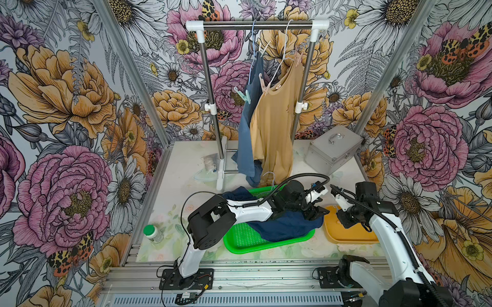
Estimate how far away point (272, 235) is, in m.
0.849
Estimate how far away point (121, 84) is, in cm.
85.1
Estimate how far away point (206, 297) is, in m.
0.717
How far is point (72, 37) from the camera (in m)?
0.617
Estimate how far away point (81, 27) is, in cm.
64.9
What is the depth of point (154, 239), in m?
0.804
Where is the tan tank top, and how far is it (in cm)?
(274, 108), 69.6 cm
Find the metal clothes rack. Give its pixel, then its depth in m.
(316, 26), 0.599 m
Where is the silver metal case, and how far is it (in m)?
(327, 154), 0.971 m
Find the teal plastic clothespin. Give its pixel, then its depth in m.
(246, 97), 0.632 m
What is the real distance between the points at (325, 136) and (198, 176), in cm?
72.2
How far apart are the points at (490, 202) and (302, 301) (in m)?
0.849
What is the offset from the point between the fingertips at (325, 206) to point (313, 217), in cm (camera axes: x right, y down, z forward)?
-6.8, 2.7, -5.7
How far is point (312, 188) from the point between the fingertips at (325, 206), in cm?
15.0
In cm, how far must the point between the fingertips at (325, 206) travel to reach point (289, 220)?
15.5
